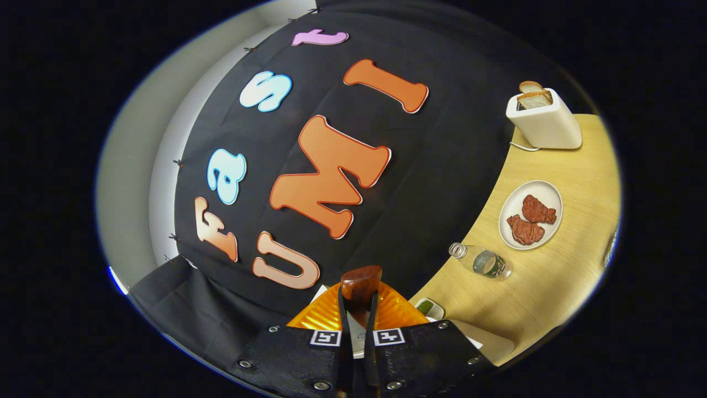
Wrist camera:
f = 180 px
[INFO] true distance the point at (353, 80) to the point at (372, 97): 105mm
[INFO] the point at (504, 161) depth: 518mm
[INFO] distance from camera to the point at (372, 241): 617mm
